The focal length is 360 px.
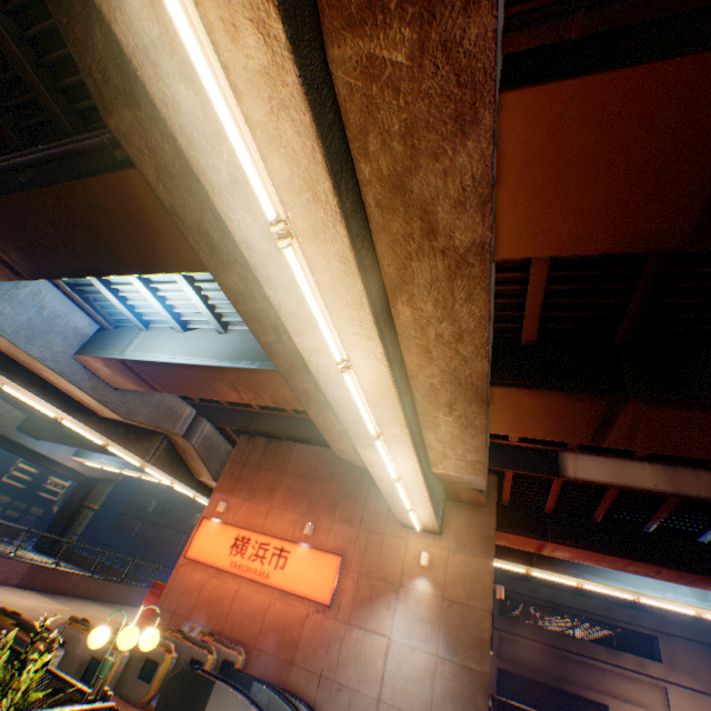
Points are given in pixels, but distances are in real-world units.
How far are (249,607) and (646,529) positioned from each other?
15799mm

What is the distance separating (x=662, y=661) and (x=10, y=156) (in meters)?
44.6

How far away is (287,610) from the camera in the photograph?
12.7 metres

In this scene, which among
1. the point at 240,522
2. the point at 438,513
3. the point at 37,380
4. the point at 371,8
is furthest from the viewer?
the point at 240,522

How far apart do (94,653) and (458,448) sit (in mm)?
9265

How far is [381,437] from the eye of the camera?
25.1 feet

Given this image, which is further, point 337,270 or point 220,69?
point 337,270

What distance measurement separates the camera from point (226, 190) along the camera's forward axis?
383 centimetres

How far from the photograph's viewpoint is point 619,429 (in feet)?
25.0

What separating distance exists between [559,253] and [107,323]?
14.4 m

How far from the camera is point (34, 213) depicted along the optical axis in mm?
7285

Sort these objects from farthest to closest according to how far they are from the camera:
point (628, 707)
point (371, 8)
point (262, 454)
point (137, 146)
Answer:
point (628, 707)
point (262, 454)
point (137, 146)
point (371, 8)

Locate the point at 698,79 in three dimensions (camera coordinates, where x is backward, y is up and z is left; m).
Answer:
(-3.25, 2.53, -3.14)

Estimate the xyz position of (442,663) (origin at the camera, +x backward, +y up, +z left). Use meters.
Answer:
(-10.78, -9.35, -2.64)

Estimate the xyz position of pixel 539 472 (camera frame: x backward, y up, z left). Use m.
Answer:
(-13.55, -4.47, -7.01)

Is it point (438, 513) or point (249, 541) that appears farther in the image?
point (249, 541)

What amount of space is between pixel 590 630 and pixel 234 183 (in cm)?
4071

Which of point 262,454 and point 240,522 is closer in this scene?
point 240,522

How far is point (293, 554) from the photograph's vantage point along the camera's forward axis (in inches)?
539

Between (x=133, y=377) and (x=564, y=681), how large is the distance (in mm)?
36660

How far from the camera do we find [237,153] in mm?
3436

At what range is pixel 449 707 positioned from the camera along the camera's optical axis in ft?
33.3

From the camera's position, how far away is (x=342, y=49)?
311 centimetres
